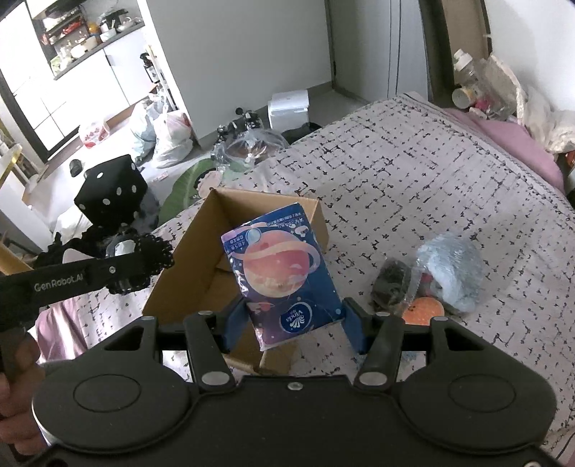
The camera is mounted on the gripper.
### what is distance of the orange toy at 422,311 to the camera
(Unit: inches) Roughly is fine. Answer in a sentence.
From the lens, the orange toy at 422,311 is about 11 inches away.

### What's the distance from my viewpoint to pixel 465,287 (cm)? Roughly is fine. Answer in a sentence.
Looking through the camera, pixel 465,287 is about 25 centimeters away.

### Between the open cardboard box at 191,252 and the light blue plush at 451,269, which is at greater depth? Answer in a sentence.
Of the open cardboard box at 191,252 and the light blue plush at 451,269, the camera is farther from the open cardboard box.

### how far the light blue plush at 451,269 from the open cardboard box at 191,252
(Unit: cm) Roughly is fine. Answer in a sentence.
The actual distance between the light blue plush at 451,269 and the open cardboard box at 191,252 is close to 31 centimeters.

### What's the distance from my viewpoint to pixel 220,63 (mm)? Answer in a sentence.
The range from the camera to pixel 220,63 is 1075 millimeters.

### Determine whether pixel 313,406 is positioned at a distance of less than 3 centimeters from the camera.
no

